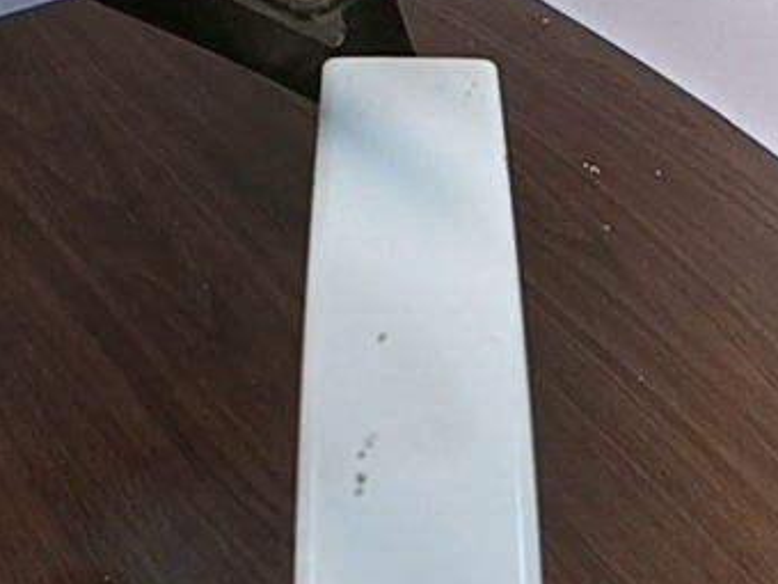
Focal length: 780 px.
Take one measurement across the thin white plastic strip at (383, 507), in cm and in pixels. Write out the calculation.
Real size ≈ 2.8 cm
Edge pixels: (299, 509), (534, 506)
Size in the image = sqrt((534 - 299)^2 + (509 - 506)^2) = 235 px
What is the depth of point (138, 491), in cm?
26.6
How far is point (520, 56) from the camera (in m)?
0.523
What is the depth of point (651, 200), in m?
0.435
